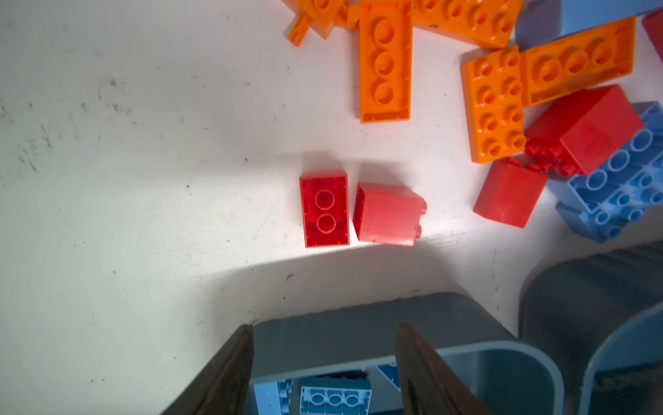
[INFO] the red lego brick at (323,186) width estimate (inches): 1.2
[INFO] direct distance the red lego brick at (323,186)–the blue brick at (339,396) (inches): 7.3
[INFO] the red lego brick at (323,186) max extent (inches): 1.9
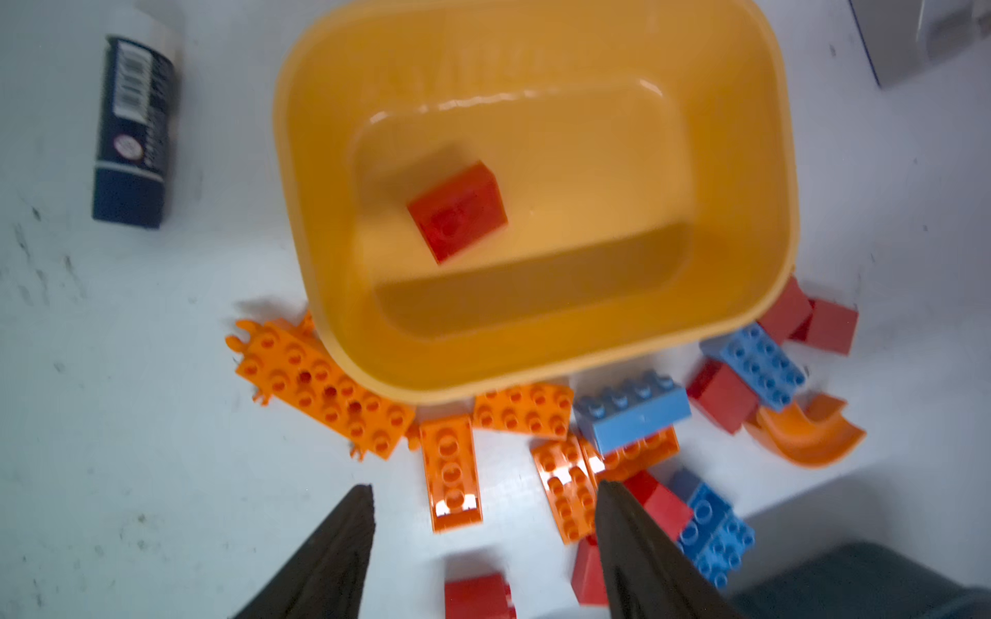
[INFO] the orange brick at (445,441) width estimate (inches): 1.3
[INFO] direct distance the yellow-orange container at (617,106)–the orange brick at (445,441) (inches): 9.0
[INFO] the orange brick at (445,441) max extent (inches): 2.6
